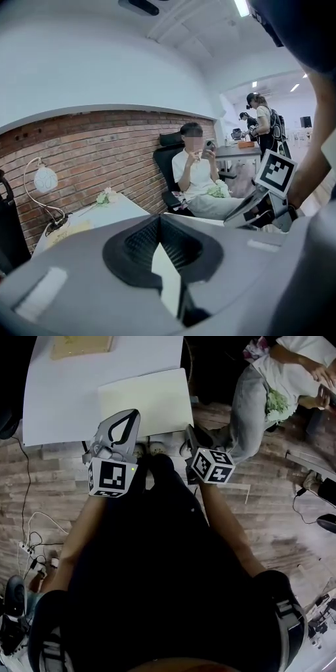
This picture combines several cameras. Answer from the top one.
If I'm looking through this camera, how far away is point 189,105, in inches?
about 52.9 in

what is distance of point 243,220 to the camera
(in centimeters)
about 16.3 cm

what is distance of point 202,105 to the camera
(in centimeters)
about 171.9 cm

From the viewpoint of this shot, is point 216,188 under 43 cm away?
no

